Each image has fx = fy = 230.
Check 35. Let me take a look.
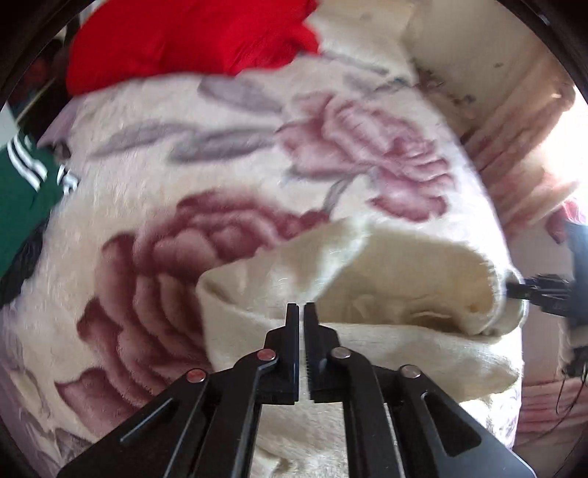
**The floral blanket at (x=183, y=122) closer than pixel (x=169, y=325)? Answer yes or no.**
no

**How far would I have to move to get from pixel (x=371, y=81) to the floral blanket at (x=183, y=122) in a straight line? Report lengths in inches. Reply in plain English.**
Measured in 3D, the distance from pixel (x=371, y=81) to the floral blanket at (x=183, y=122) is 26 in.

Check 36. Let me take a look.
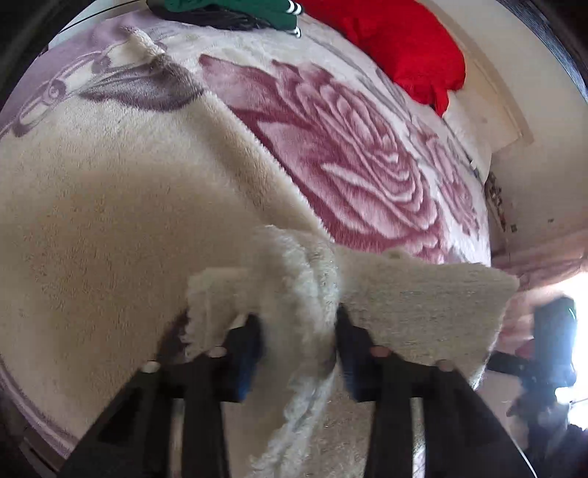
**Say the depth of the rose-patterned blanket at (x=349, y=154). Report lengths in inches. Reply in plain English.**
The rose-patterned blanket at (x=349, y=154) is at a depth of 13 in.

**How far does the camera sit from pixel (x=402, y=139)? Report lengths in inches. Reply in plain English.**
The z-distance from the camera to pixel (x=402, y=139) is 18 in.

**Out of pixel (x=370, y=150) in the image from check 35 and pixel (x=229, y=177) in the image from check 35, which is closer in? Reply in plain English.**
From the camera's viewpoint, the closer of pixel (x=370, y=150) in the image from check 35 and pixel (x=229, y=177) in the image from check 35 is pixel (x=229, y=177) in the image from check 35.

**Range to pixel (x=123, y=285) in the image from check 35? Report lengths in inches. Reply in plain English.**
The distance from the camera to pixel (x=123, y=285) in the image from check 35 is 8 in.

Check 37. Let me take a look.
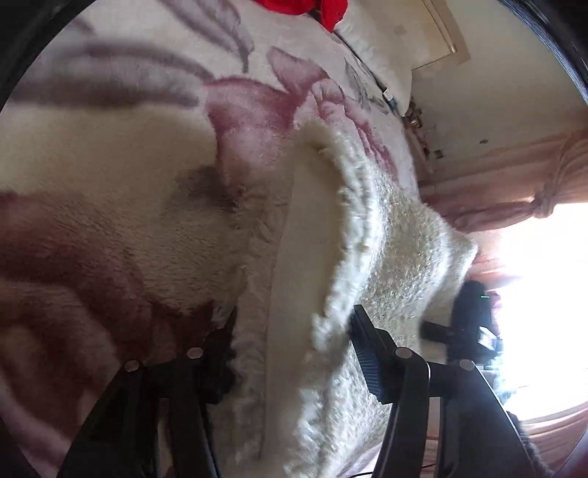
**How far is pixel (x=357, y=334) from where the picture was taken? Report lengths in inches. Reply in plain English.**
The scene depth at pixel (x=357, y=334) is 4 in.

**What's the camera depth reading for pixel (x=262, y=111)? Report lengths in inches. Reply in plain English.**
Pixel (x=262, y=111) sits 8 in from the camera.

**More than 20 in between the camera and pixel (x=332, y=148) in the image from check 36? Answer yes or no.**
no

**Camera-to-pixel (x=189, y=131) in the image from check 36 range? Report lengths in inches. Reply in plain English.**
The image puts pixel (x=189, y=131) in the image from check 36 at a depth of 8 in.

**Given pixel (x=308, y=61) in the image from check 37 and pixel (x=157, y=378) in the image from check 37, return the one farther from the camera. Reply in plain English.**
Of pixel (x=308, y=61) in the image from check 37 and pixel (x=157, y=378) in the image from check 37, the camera is farther from pixel (x=308, y=61) in the image from check 37.

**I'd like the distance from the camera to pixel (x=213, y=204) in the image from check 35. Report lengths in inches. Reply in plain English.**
Pixel (x=213, y=204) in the image from check 35 has a depth from the camera of 11 in.

